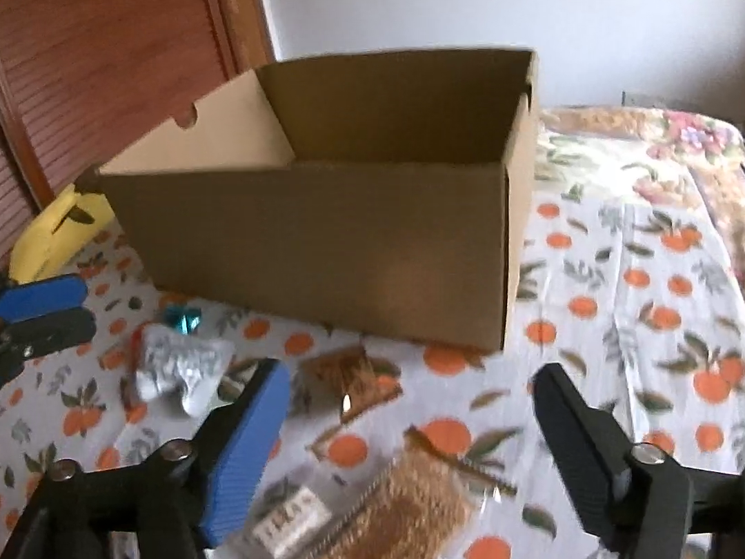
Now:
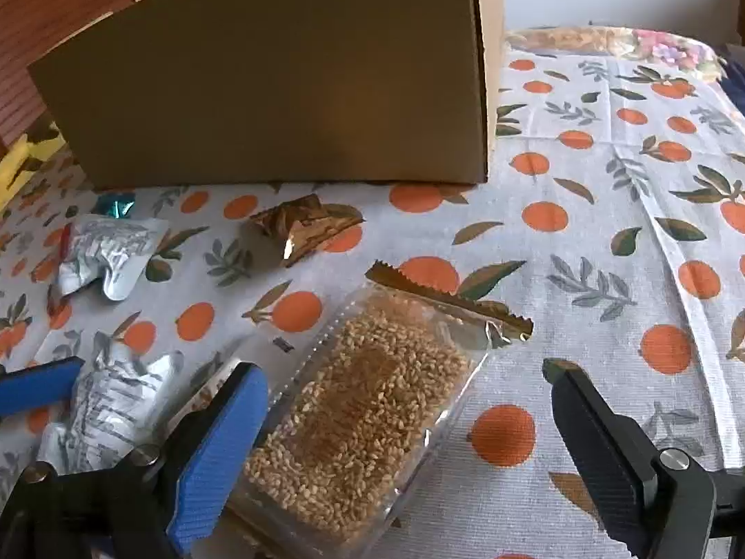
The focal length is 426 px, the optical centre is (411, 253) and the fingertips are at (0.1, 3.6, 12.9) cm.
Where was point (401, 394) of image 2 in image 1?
[423, 530]
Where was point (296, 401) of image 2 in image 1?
[351, 527]
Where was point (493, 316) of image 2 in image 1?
[492, 483]
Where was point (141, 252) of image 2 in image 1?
[212, 372]
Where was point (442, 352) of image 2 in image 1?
[453, 502]
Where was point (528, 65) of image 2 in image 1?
[554, 211]
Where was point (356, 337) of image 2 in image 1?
[395, 487]
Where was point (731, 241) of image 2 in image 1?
[694, 411]
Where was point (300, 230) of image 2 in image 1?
[355, 396]
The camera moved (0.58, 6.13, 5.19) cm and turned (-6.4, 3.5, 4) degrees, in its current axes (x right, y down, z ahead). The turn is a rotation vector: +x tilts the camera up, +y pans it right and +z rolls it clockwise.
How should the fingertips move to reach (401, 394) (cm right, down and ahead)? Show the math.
Same point in image 1: (423, 530)
Lens distortion: too large to triangulate
Depth by eye ≈ 11.3 cm
Right of the camera ≈ -0.3 cm
Down from the camera ≈ 3.9 cm
Offset = (right, down, depth) - fingertips = (-0.3, 3.9, 11.3) - (0.1, 3.6, 12.9) = (-0.4, 0.3, -1.6) cm
If I closed now, would that point be between the fingertips? yes
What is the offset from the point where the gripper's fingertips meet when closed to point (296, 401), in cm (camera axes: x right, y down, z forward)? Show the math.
Same point in image 1: (351, 527)
Lens distortion: too large to triangulate
Depth by eye ≈ 11.5 cm
Right of the camera ≈ -3.3 cm
Down from the camera ≈ 4.3 cm
Offset = (right, down, depth) - fingertips = (-3.3, 4.3, 11.5) - (0.1, 3.6, 12.9) = (-3.4, 0.7, -1.4) cm
If I closed now, would that point be between the fingertips? maybe
